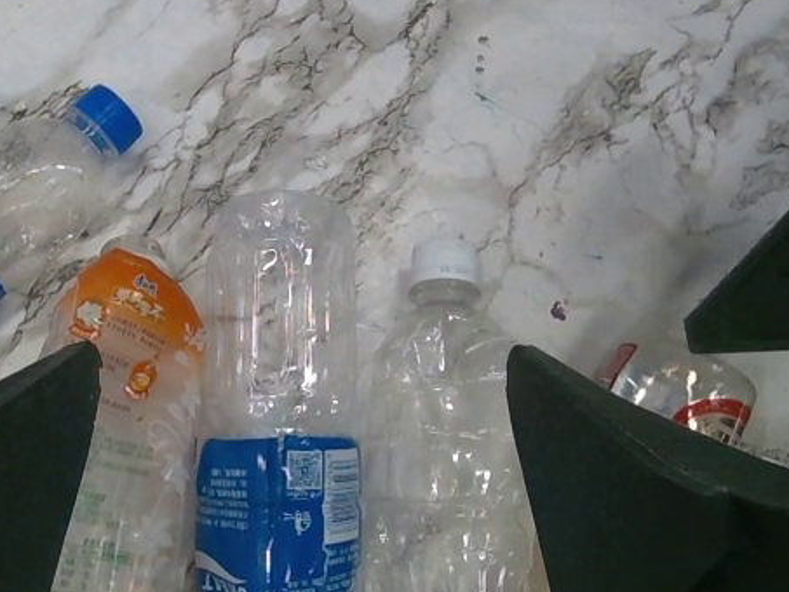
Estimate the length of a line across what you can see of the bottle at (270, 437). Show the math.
Real size ≈ 6.2 cm
Opposite edges: (200, 439), (356, 435)
Size in pixels = √((356 − 200)² + (439 − 435)²) = 156 px
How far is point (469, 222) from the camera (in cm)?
34.5
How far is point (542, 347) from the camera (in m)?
0.332
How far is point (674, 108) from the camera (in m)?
0.379
